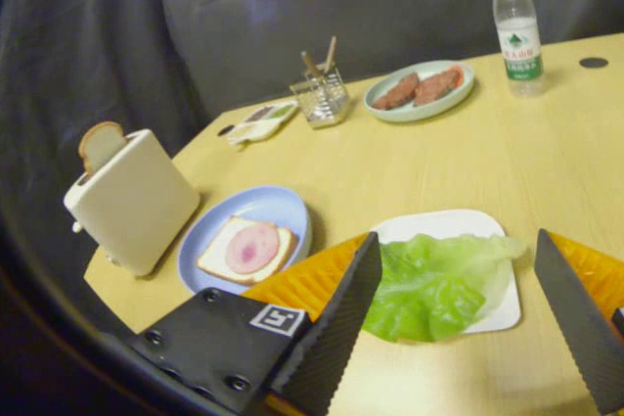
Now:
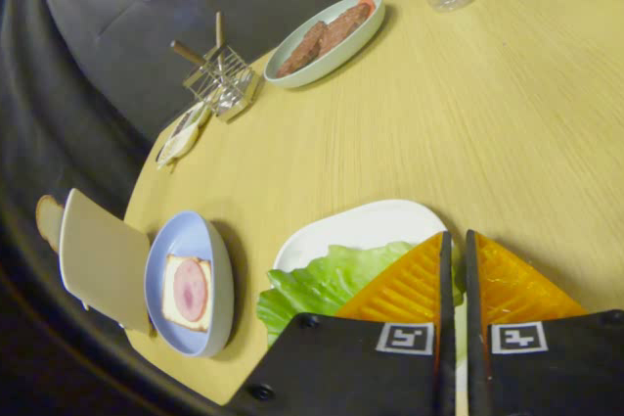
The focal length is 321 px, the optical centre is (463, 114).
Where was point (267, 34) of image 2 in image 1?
[360, 65]
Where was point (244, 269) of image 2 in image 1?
[320, 242]
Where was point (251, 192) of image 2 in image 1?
[338, 188]
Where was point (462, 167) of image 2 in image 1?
[515, 203]
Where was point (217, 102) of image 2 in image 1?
[309, 109]
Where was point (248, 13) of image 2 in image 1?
[349, 42]
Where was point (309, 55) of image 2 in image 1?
[405, 99]
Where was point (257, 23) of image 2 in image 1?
[355, 53]
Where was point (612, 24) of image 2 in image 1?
out of view
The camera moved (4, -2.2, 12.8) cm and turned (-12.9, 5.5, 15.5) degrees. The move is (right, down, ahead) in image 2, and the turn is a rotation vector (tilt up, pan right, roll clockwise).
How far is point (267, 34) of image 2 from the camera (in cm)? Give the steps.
Same point in image 1: (360, 65)
Lens distortion: too large to triangulate
Depth ≈ 66.4 cm
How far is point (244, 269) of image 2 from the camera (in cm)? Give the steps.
Same point in image 1: (320, 242)
Lens distortion: too large to triangulate
Depth ≈ 20.6 cm
